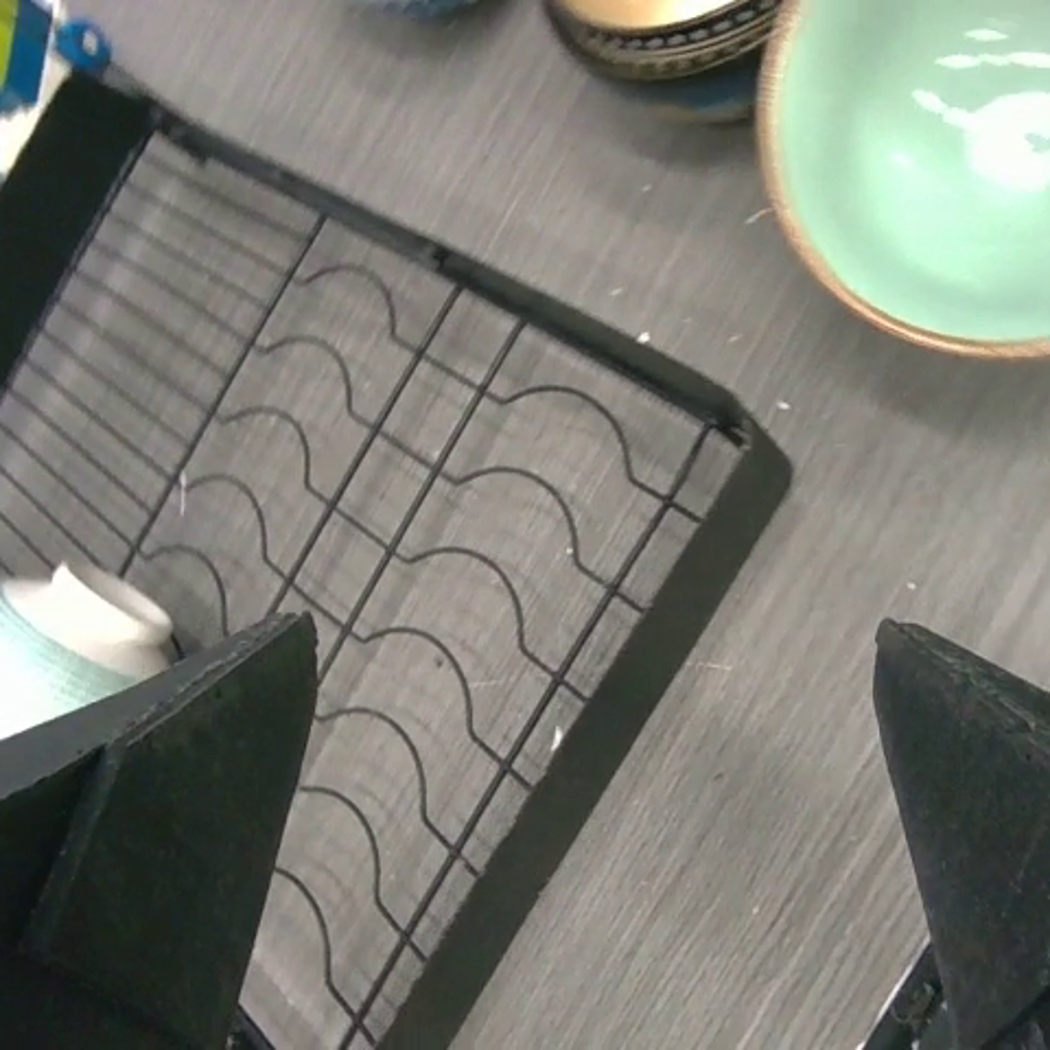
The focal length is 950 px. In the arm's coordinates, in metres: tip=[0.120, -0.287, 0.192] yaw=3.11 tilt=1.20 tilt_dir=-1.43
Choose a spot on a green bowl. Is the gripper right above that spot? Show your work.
Green bowl: pixel (1042, 154)
Where the gripper would land: (814, 729)
Gap right in the image ≈ 0.083 m
Gap up in the image ≈ 0.138 m
Image right, in the arm's axes = (cos(yaw), sin(yaw)) = (cos(3.11), sin(3.11)) = (-1.000, 0.032)
Image up, in the arm's axes = (-sin(yaw), cos(yaw)) = (-0.032, -1.000)
Move = gap right × image right + gap up × image up = 0.083 × (-1.000, 0.032) + 0.138 × (-0.032, -1.000) = (-0.087, -0.135) m
Target = tip + move = (0.120, -0.287) + (-0.087, -0.135) = (0.033, -0.422) m
Distance to move = √((-0.087)² + (-0.135)²) = 0.161 m
Lined up (within 0.02 m)? 0.161 ≥ 0.02, so no
